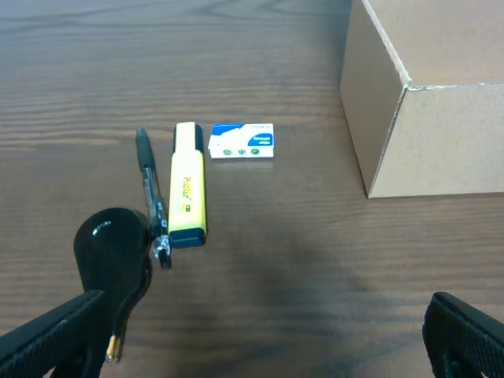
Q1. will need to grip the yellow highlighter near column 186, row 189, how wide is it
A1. 2.5 cm.

